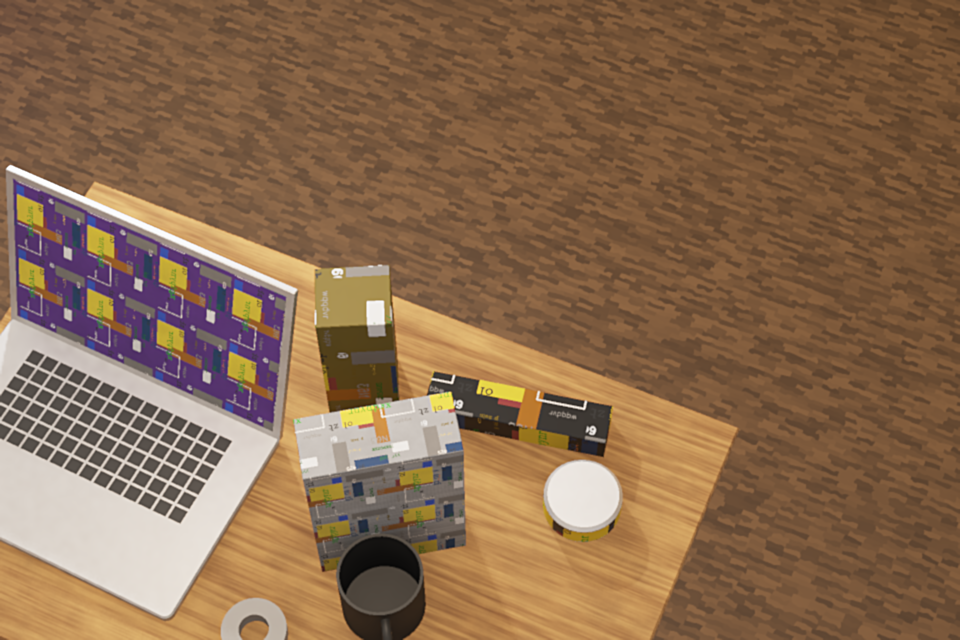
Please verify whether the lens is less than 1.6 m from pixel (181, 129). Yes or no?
No

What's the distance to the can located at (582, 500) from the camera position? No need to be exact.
Approximately 1.9 m

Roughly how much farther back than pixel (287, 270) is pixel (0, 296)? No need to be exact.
Approximately 1.0 m

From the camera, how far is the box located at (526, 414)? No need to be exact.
Approximately 2.0 m

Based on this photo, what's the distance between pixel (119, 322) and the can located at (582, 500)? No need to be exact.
Approximately 0.5 m

